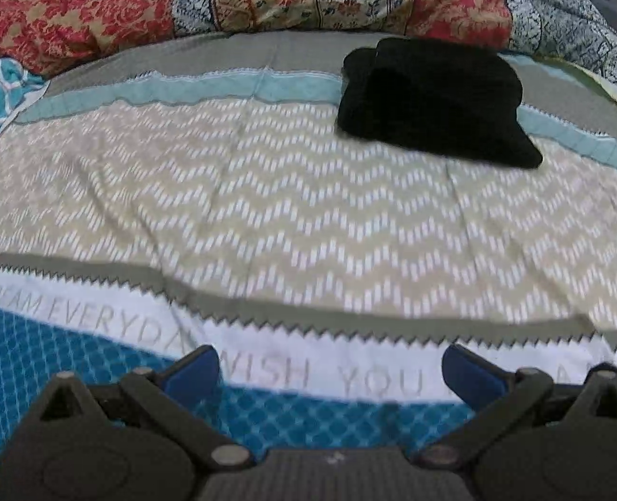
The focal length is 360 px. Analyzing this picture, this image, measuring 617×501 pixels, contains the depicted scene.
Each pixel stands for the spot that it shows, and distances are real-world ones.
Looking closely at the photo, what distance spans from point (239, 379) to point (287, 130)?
0.824 ft

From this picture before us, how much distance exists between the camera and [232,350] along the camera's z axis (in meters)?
0.202

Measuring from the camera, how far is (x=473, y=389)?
107 mm

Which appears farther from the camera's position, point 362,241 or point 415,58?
point 415,58

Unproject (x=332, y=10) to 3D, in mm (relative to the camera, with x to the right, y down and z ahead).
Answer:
(32, -411, 509)

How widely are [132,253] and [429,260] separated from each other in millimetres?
217

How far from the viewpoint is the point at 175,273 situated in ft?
0.752

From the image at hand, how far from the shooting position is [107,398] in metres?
0.081

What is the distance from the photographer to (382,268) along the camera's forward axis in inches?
9.55

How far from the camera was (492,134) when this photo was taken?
1.003 feet

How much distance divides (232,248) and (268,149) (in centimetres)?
12.3

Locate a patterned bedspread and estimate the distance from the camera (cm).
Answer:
(278,204), 28.0 cm

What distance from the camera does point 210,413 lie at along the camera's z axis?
176mm

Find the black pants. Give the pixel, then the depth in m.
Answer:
(430, 99), 0.302 m

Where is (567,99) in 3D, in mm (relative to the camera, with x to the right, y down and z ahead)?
(438, -269, 452)

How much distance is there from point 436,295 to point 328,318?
7.6cm

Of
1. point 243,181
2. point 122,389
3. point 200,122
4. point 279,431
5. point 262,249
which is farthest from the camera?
point 200,122

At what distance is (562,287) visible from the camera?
0.224m

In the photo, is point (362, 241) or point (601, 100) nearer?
point (362, 241)
